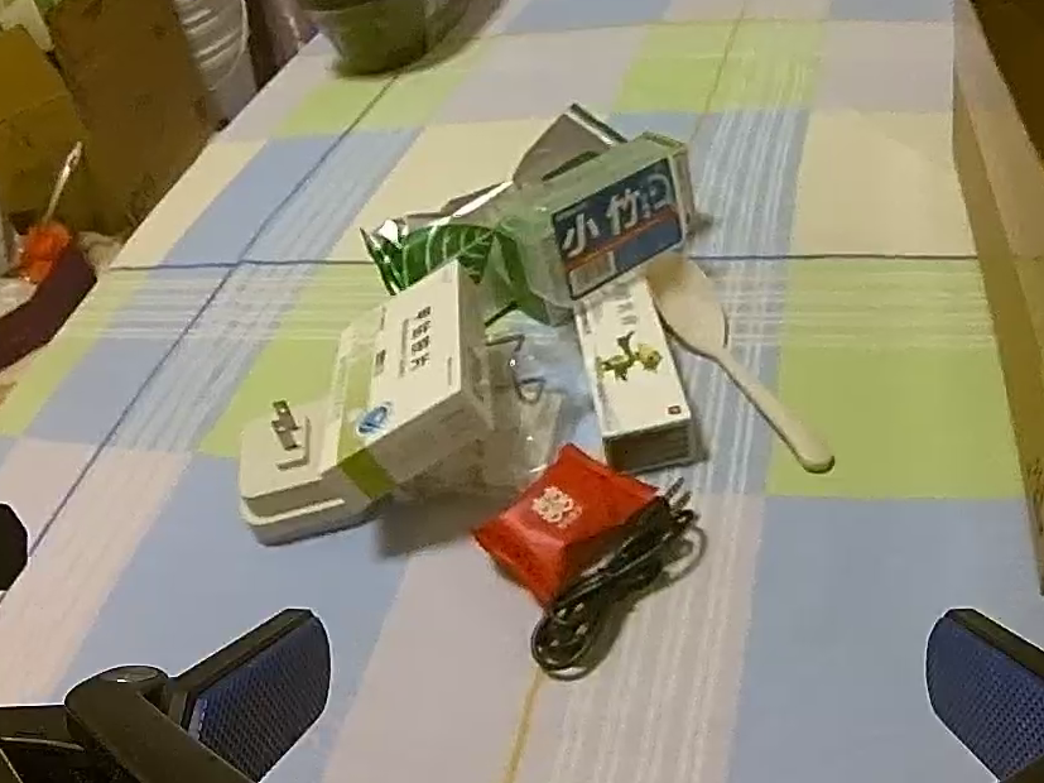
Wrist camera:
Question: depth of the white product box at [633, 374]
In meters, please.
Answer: 0.413 m

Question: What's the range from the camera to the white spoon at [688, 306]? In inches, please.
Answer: 18.7 in

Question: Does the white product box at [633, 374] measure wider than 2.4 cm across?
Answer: yes

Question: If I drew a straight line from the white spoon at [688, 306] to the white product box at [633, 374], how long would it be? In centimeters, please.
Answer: 7.8 cm

